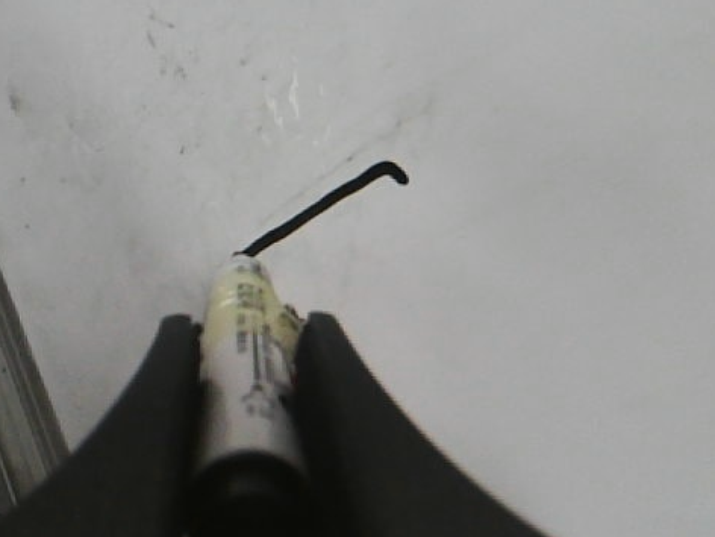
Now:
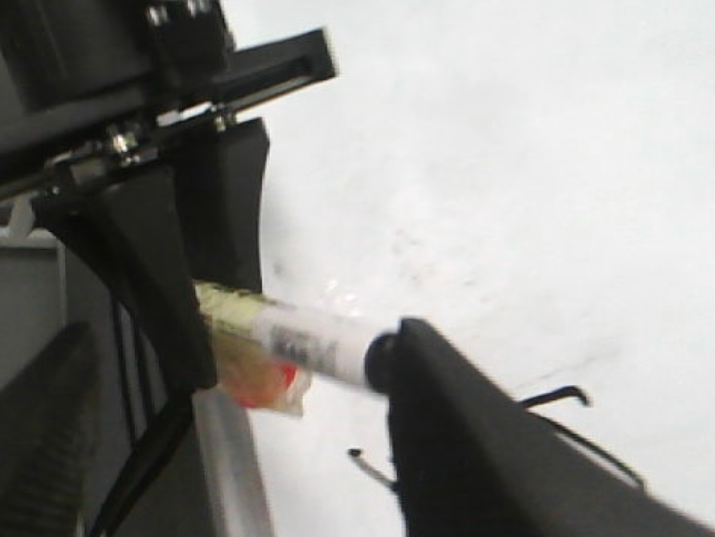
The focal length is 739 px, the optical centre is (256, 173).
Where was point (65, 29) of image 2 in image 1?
moved
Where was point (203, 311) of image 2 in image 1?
moved
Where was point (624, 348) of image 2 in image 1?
[440, 96]
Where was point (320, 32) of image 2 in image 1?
moved
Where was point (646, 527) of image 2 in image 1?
on the gripper
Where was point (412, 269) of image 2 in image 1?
[175, 60]
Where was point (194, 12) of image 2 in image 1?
out of view
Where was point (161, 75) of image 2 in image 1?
out of view
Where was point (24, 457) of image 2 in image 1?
on the gripper
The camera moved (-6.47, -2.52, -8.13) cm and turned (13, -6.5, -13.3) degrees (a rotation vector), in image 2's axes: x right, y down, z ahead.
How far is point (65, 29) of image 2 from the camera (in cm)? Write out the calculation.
Same point in image 1: it moved, so can't triangulate
Estimated depth ≈ 20.7 cm
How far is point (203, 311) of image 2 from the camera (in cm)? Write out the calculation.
Same point in image 1: it moved, so can't triangulate
Estimated depth ≈ 22.8 cm
